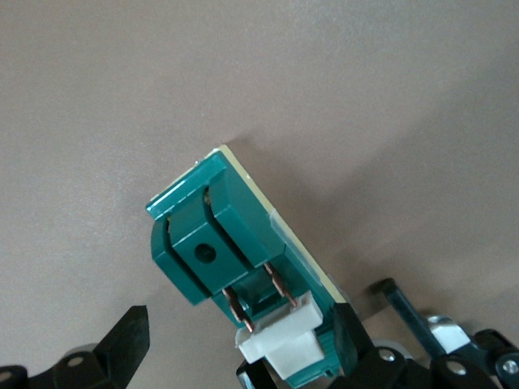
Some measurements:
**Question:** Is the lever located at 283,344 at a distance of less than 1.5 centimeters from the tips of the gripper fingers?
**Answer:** no

